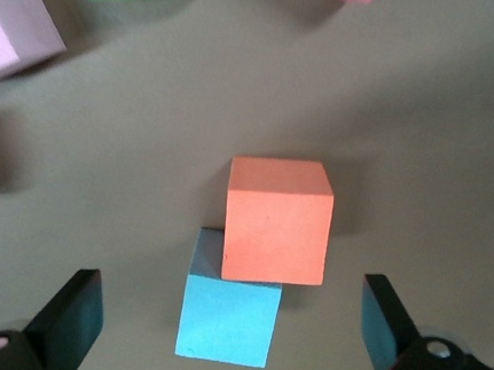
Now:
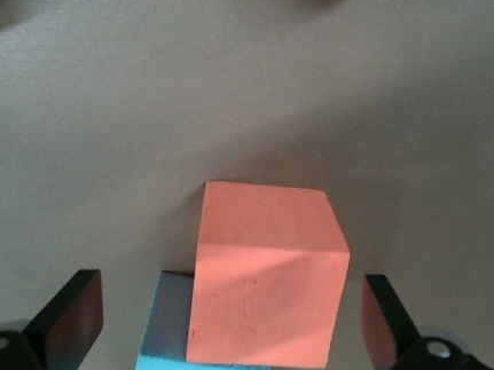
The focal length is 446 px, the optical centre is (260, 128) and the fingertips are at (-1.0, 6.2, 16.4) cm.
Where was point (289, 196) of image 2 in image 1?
[293, 165]
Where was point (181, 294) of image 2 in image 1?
[215, 242]
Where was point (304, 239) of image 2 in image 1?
[302, 189]
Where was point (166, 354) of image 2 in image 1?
[207, 275]
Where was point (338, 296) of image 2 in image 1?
[328, 227]
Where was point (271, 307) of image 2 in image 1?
[280, 237]
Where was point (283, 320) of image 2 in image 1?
[289, 246]
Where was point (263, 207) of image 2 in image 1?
[273, 171]
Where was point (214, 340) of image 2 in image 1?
[241, 262]
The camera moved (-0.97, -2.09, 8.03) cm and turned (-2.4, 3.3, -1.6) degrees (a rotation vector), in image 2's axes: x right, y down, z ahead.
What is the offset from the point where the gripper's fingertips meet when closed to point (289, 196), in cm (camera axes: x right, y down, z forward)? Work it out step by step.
Match in image 1: (293, 165)
Lens distortion: small
With the camera's turn undone = (293, 165) rotated by (2.4, -3.3, 1.6) degrees = (266, 147)
Parallax in y = 147 - 196 = -49 px
Pixels from centre = 147 - 128 = 19 px
Depth = (focal length * move down - pixels from centre * move ahead) / parallax = (446 * (-2.09) - 19 * 8.03) / (-49) = (-932.14 - 152.57) / (-49) = -1084.71 / (-49) = 22.1 cm
Right of the camera = (x - centre x) * depth / focal length = (289 - 260) * 22.1 / 446 = 1.4 cm
Down from the camera = (y - centre y) * depth / focal length = (196 - 128) * 22.1 / 446 = 3.4 cm
From the fingertips = (right, down, depth) - fingertips = (1.4, 3.4, 22.1) - (-1.0, 6.2, 16.4) = (2.4, -2.8, 5.7) cm
Between the fingers? no
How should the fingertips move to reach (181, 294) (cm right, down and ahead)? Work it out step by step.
Match in image 1: (215, 242)
Lens distortion: small
With the camera's turn undone = (215, 242) rotated by (2.4, -3.3, 1.6) degrees = (187, 221)
Parallax in y = 221 - 294 = -73 px
Pixels from centre = 221 - 128 = 93 px
Depth = (focal length * move down - pixels from centre * move ahead) / parallax = (446 * (-2.09) - 93 * 8.03) / (-73) = (-932.14 - 746.79) / (-73) = -1678.93 / (-73) = 23.0 cm
Right of the camera = (x - centre x) * depth / focal length = (181 - 260) * 23.0 / 446 = -4.1 cm
Down from the camera = (y - centre y) * depth / focal length = (294 - 128) * 23.0 / 446 = 8.6 cm
From the fingertips = (right, down, depth) - fingertips = (-4.1, 8.6, 23.0) - (-1.0, 6.2, 16.4) = (-3.1, 2.4, 6.6) cm
Between the fingers? no
